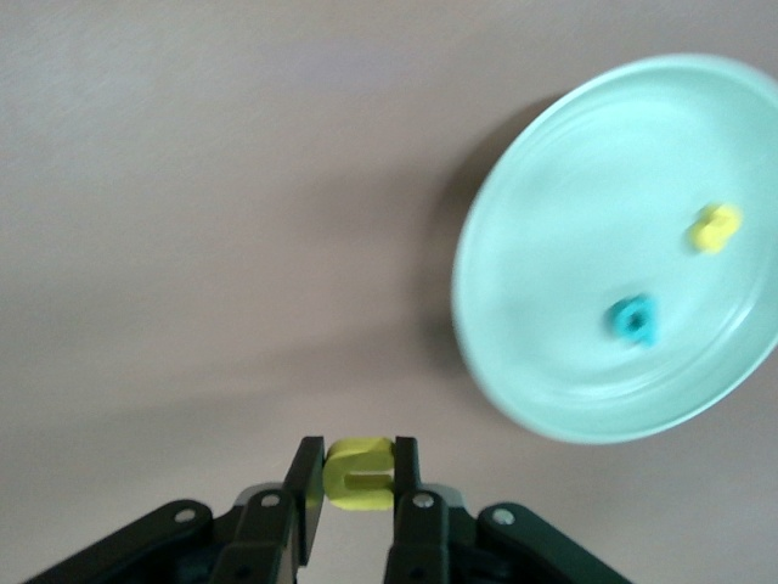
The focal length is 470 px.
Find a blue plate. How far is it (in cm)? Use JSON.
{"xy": [587, 212], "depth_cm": 24.4}
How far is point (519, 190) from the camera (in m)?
0.232
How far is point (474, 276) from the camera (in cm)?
23.4
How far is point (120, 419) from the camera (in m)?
0.252
